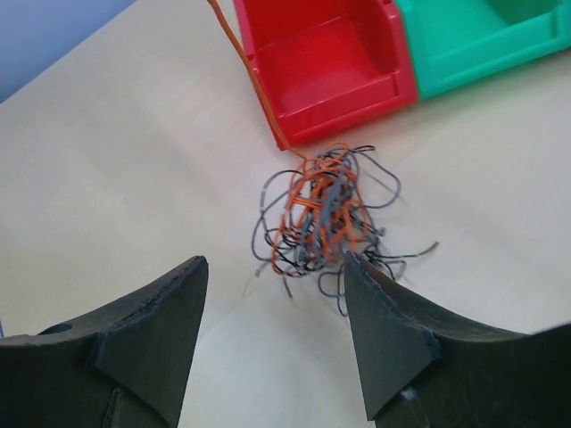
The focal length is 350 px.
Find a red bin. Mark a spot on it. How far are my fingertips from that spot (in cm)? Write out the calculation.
Where the fingertips would meet: pixel (274, 262), depth ≈ 14.9 cm
Red bin: pixel (332, 62), depth ≈ 36.0 cm
Forward = object depth - fingertip depth = 36.0 - 14.9 = 21.1 cm
Right of the fingertips ≈ 5.1 cm
Down from the fingertips ≈ -17.7 cm
Straight-line distance = √(forward² + right² + down²) = √(21.1² + 5.1² + (-17.7)²) = 28.0 cm
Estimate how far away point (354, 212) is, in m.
0.275
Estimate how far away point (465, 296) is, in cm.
23.3
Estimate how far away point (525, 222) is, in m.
0.243
